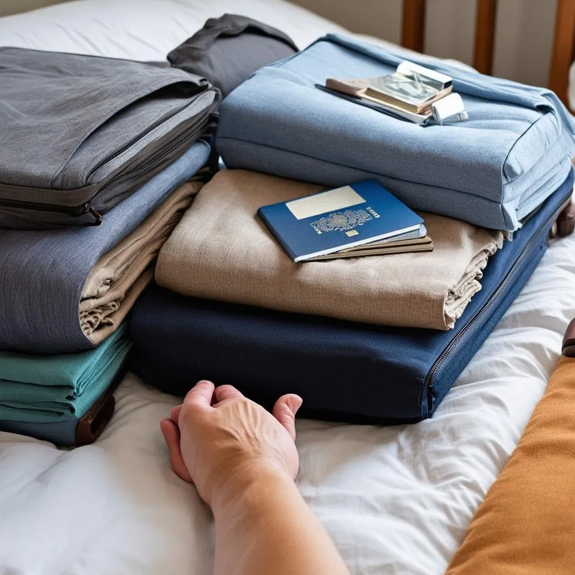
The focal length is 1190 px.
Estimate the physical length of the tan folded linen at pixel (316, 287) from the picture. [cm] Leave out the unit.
30.0

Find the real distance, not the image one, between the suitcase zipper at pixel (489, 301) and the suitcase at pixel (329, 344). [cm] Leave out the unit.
19.4

